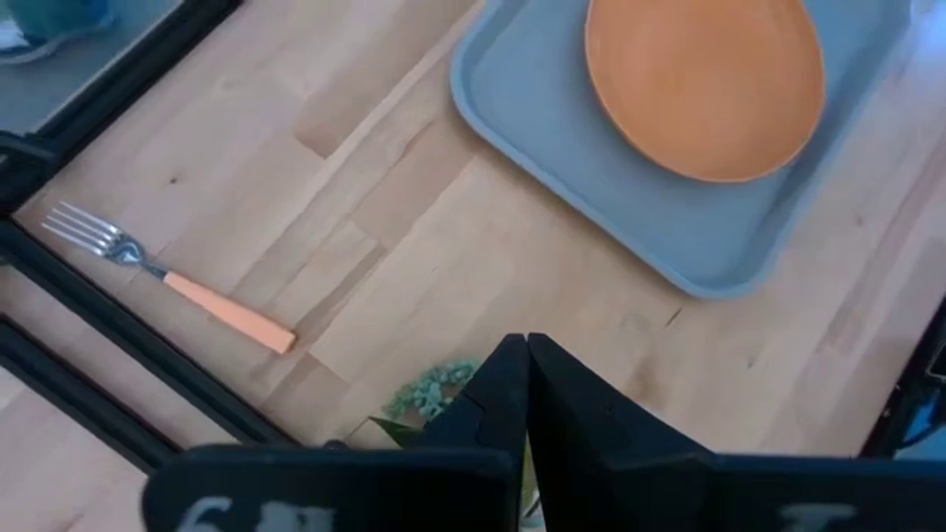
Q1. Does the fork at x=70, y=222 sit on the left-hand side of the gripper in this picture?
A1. Yes.

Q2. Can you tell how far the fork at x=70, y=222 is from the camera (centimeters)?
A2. The camera is 36.9cm from the fork at x=70, y=222.

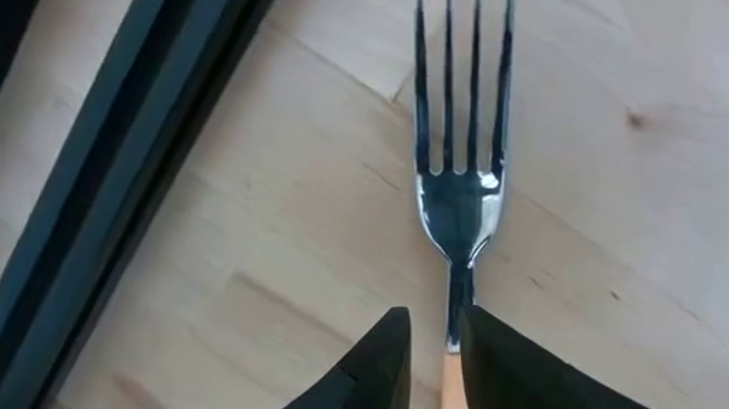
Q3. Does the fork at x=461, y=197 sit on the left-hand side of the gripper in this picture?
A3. No.

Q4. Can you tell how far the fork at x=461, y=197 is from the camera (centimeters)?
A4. The camera is 12.3cm from the fork at x=461, y=197.

